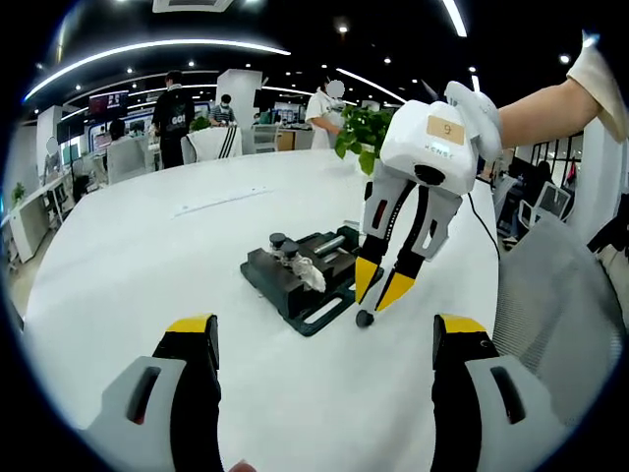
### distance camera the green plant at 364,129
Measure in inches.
Approximately 28.0 in.

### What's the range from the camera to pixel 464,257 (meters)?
Approximately 0.335 m.

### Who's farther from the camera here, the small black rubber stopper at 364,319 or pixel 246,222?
Pixel 246,222.

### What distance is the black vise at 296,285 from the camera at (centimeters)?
Approximately 19.1 cm.

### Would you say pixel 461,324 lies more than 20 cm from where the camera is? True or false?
False.

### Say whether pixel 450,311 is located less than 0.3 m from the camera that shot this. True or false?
True.

